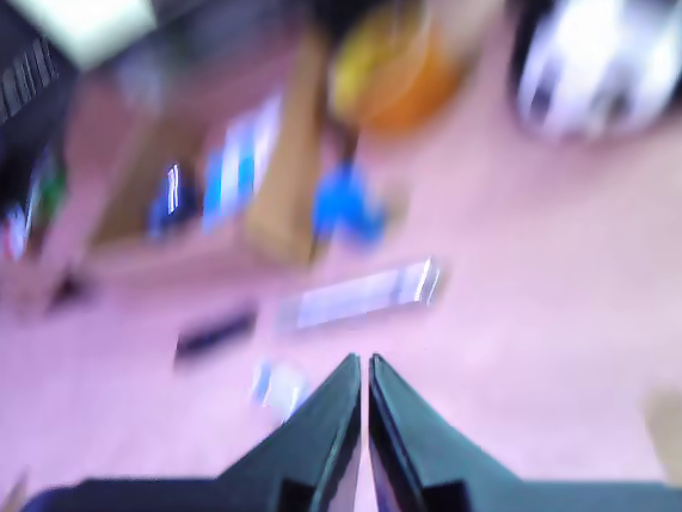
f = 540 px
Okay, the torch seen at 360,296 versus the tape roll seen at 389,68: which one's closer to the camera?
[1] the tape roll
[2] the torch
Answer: 2
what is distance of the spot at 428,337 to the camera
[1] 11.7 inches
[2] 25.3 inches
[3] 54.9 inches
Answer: 1
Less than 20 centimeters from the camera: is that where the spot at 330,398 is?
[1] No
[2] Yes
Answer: 2
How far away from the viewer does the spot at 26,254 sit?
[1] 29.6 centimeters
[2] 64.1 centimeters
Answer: 2
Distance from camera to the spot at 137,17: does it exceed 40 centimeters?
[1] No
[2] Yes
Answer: 2
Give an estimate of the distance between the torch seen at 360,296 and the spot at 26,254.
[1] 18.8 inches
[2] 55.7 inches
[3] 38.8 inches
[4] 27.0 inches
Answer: 1
